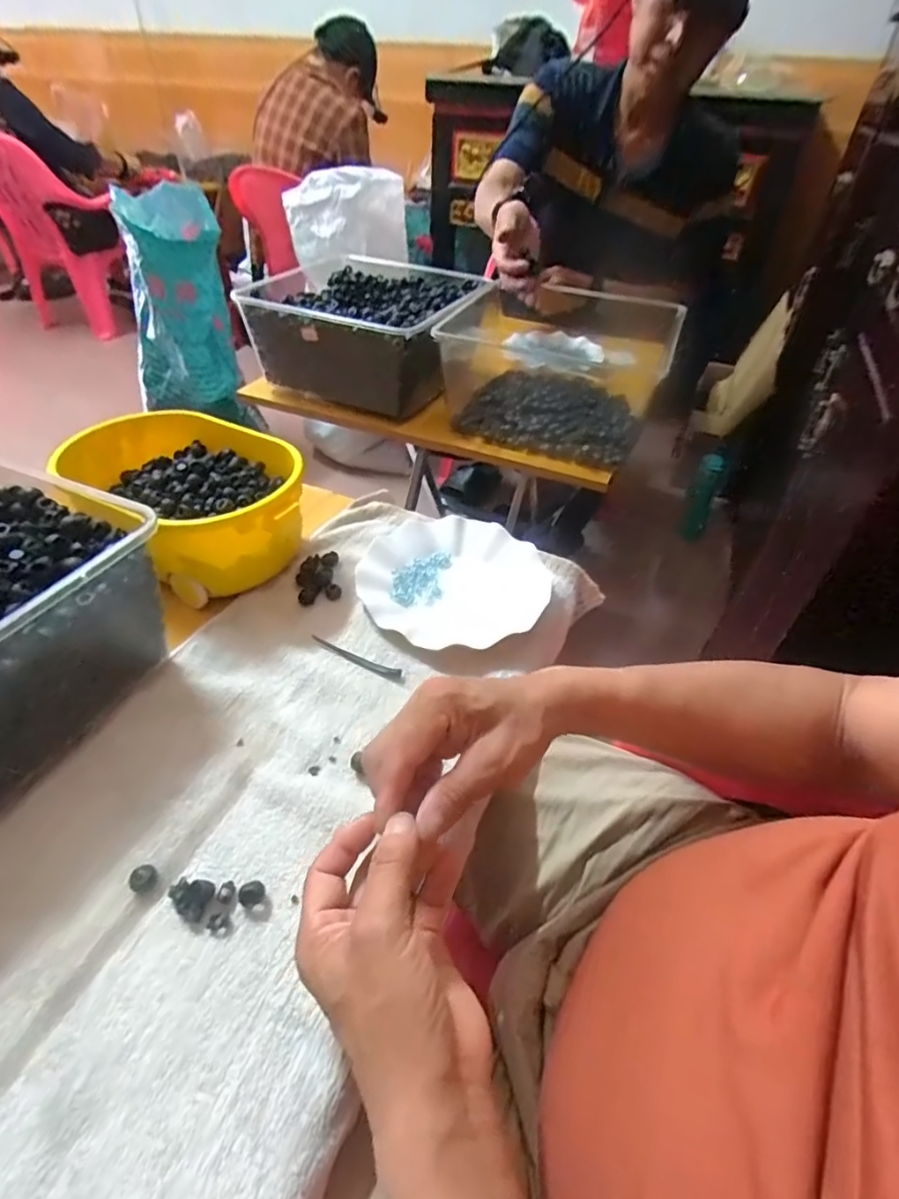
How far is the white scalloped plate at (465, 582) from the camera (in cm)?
56.0
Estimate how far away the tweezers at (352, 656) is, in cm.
50.5
